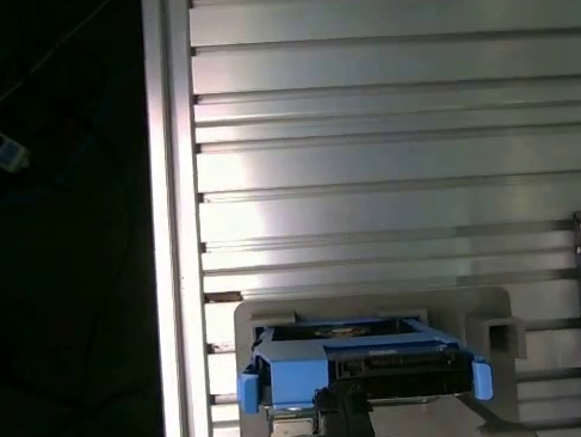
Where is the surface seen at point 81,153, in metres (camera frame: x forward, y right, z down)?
(1.225, -0.534, -0.166)

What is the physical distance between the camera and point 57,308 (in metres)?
1.187

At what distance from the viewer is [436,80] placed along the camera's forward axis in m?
0.386

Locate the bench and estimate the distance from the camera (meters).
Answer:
(399,102), 0.385 meters

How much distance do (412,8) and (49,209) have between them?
3.590ft

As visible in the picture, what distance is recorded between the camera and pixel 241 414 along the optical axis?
35.7cm

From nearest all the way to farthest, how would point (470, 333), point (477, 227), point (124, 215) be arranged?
point (470, 333) < point (477, 227) < point (124, 215)

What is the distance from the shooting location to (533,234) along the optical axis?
37.5 centimetres

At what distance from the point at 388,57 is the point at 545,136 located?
14.4 centimetres

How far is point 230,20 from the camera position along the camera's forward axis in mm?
391

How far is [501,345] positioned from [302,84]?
0.835 feet

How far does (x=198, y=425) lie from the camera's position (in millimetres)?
363

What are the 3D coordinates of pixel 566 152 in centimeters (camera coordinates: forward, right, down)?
(38.0, 22.6, -5.4)

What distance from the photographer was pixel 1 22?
1249 millimetres

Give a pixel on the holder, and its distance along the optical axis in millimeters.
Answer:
(246, 330), 362 millimeters

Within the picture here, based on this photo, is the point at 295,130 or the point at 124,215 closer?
the point at 295,130

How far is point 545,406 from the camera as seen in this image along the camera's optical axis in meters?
0.363

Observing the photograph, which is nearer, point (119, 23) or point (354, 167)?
point (354, 167)

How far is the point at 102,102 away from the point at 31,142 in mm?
205
